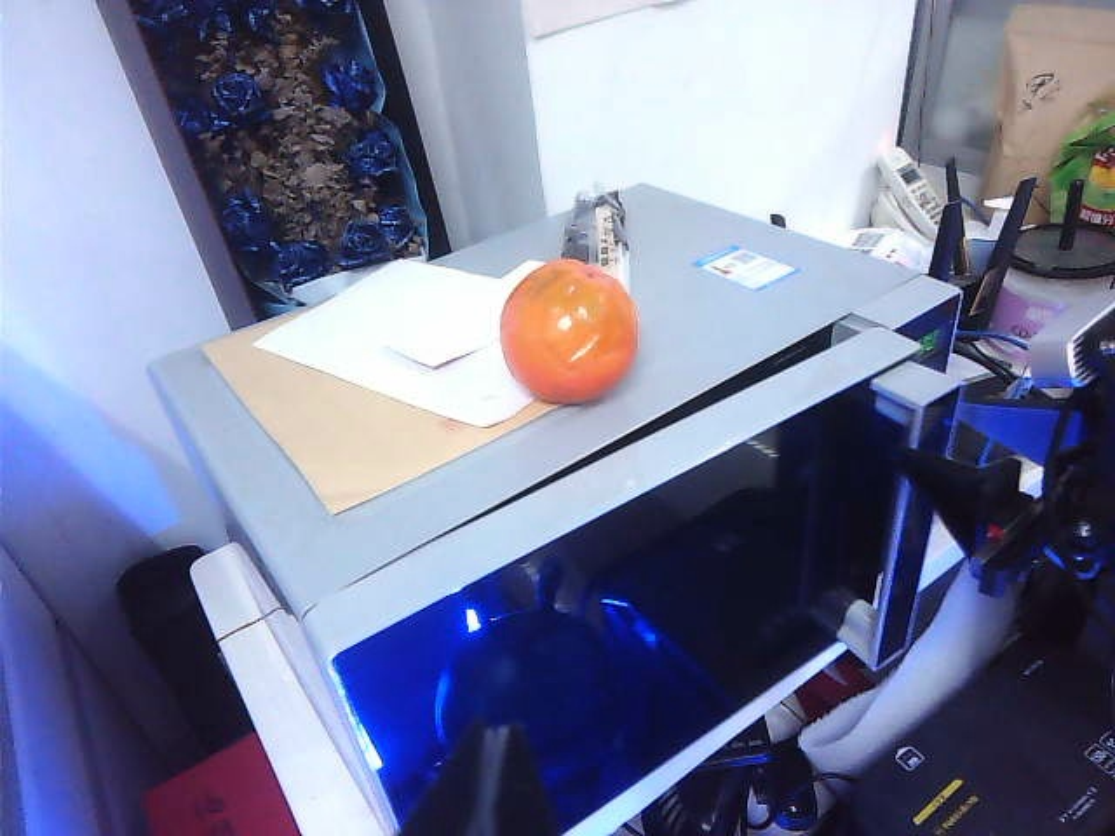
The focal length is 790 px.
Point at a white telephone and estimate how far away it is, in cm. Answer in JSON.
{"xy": [908, 204], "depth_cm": 109.9}
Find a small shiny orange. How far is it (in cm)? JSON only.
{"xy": [570, 317], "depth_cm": 40.6}
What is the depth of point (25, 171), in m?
0.718
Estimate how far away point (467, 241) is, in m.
1.014
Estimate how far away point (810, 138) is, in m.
1.025
